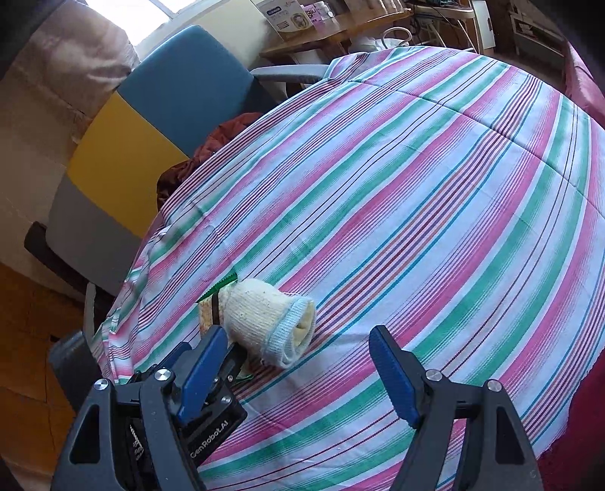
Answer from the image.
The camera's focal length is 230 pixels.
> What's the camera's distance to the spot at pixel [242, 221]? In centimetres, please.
27.8 cm.
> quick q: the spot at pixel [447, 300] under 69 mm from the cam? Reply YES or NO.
NO.
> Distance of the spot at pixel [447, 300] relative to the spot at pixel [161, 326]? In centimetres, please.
34.1 cm.
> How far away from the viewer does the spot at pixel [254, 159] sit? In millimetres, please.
321 mm.
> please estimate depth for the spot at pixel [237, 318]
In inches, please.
6.8 in.
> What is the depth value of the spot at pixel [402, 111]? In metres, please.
0.225 m.
